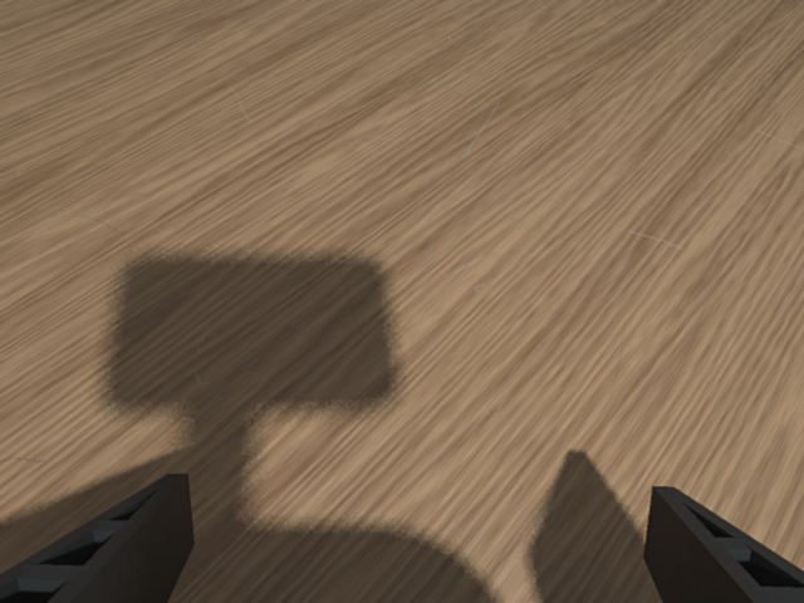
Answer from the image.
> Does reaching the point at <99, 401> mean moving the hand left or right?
Left, I think.
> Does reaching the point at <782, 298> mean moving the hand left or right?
Right, I think.
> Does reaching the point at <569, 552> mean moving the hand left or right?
Right, I think.
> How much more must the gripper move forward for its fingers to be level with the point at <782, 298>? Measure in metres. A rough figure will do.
Approx. 0.08 metres.
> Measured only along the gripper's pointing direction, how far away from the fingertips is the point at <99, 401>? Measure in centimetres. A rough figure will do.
4 centimetres in the pointing direction.
